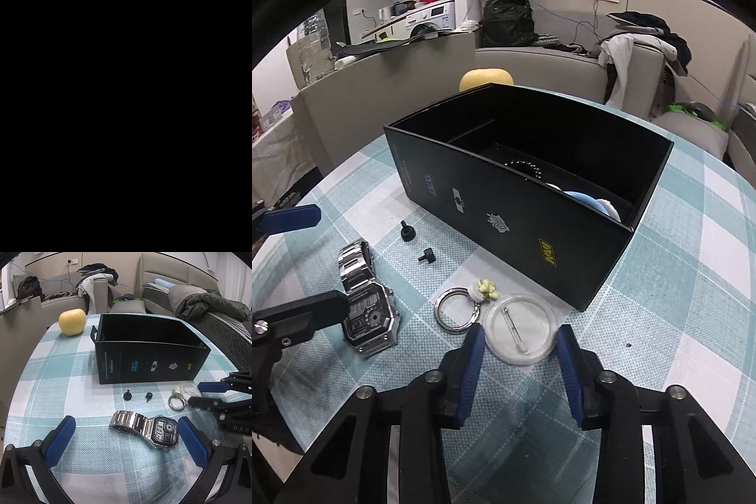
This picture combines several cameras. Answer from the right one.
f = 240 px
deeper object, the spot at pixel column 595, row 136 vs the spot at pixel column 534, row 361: the spot at pixel column 595, row 136
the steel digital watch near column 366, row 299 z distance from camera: 127 millimeters
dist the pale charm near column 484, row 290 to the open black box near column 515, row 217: 45 millimeters
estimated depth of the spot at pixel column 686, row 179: 219 millimeters
